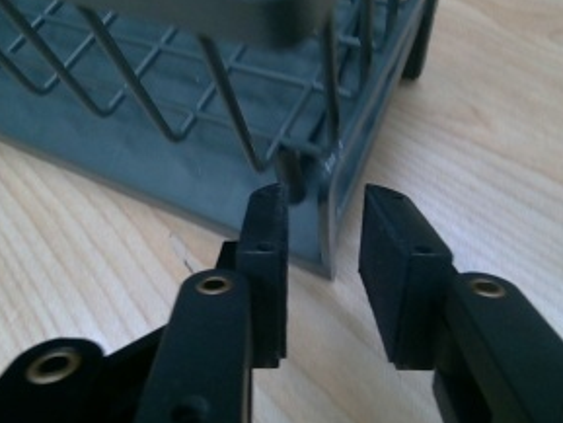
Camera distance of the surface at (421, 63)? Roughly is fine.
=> 0.16 m
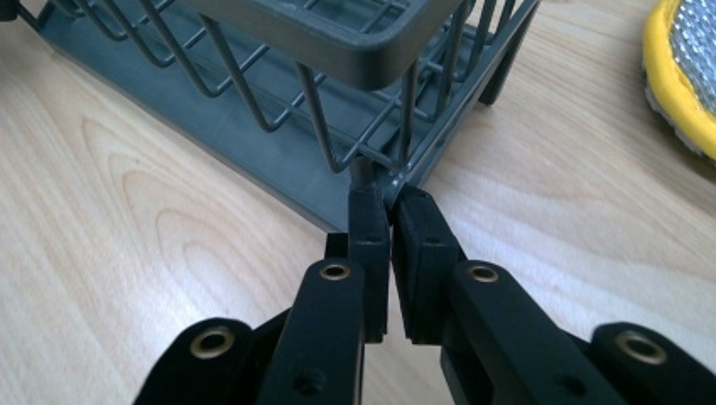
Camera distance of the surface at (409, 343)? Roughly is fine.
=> 0.13 m
